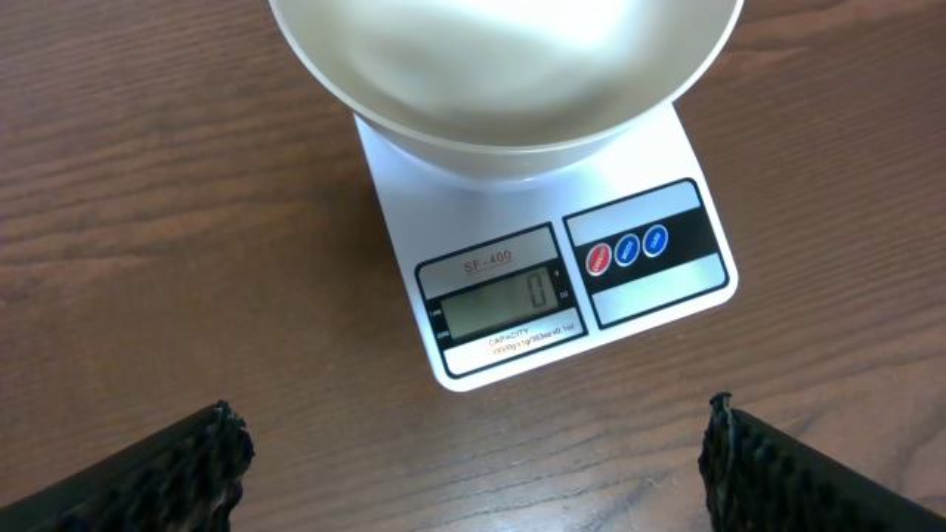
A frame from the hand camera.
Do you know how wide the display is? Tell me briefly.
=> My estimate is 0.020 m.
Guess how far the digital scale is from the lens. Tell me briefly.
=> Looks like 0.224 m.
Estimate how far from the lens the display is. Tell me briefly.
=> 0.222 m.
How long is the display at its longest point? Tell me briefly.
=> Best guess, 0.051 m.
